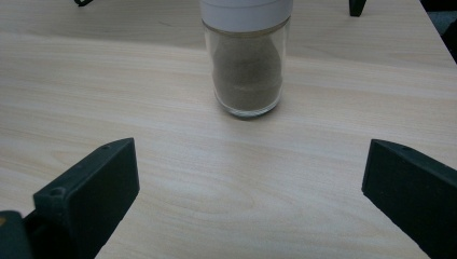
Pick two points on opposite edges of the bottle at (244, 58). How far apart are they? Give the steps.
Real size ≈ 5.2 cm
Edges: (210, 58), (284, 58)
Size in the image = 284 − 210 = 74 px
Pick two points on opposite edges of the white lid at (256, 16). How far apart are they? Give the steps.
Real size ≈ 5.3 cm
Edges: (202, 16), (289, 16)
Size in the image = 289 − 202 = 87 px
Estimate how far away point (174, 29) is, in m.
0.32
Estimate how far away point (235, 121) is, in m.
0.20
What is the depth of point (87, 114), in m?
0.22
